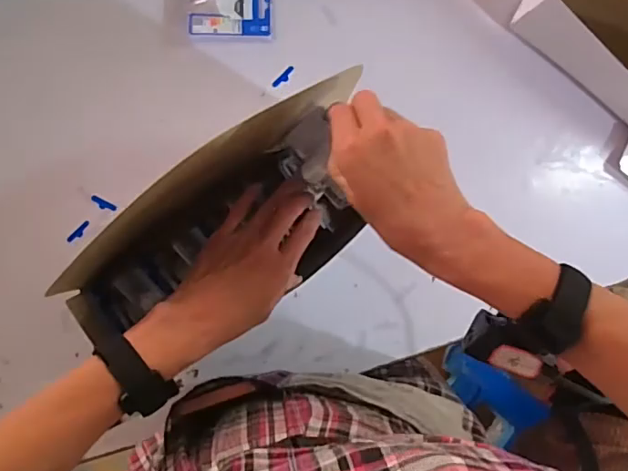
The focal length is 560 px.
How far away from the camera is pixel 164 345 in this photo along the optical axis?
1.239 feet

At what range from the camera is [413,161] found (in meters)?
0.353

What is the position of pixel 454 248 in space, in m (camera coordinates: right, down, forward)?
(0.088, 0.007, 0.345)

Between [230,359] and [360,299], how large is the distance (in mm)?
156

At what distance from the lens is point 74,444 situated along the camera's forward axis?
32.5 centimetres

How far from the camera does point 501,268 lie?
0.338 m

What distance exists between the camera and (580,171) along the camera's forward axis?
65.6 centimetres

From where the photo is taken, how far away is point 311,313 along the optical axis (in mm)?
608

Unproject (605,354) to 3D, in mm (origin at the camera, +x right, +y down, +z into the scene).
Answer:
(180, 70, 309)

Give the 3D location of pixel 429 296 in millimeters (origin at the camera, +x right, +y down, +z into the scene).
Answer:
(128, 67, 614)

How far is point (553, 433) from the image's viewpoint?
0.725 metres

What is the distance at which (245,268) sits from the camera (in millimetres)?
420

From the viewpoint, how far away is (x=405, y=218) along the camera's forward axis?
34.8 centimetres
